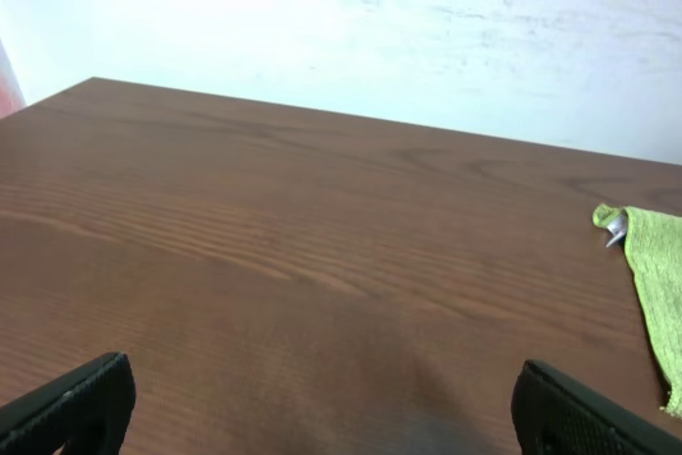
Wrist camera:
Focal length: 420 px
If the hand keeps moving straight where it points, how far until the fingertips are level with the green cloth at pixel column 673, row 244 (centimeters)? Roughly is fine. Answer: 26
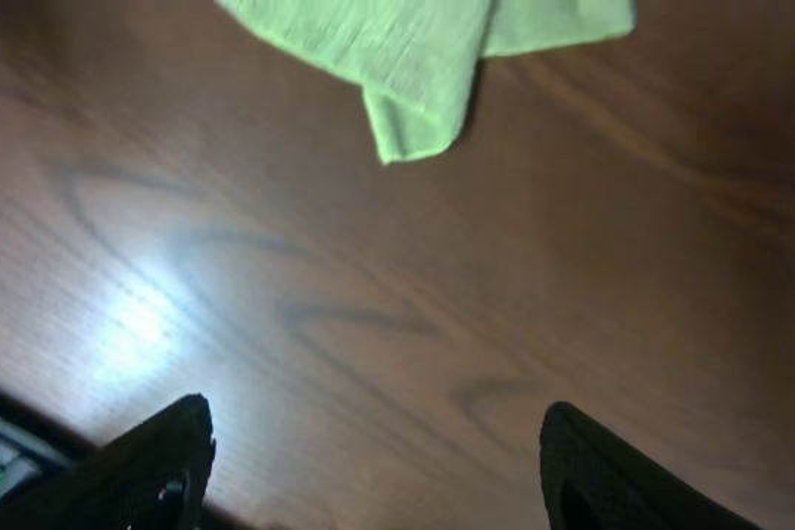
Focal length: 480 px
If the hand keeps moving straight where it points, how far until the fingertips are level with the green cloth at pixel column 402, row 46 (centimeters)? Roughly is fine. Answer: 29
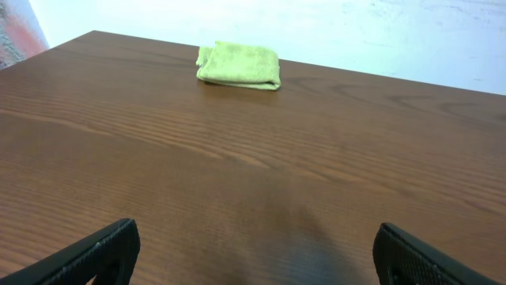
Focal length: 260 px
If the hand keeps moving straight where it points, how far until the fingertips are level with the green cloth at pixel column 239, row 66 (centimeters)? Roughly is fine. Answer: 42
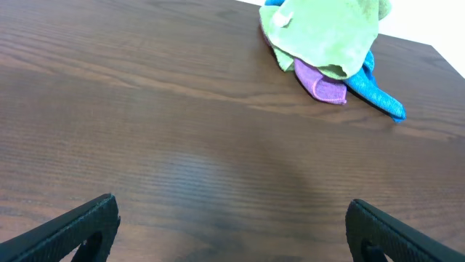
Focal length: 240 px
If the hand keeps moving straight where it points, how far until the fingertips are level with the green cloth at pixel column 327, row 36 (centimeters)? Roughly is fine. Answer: 31
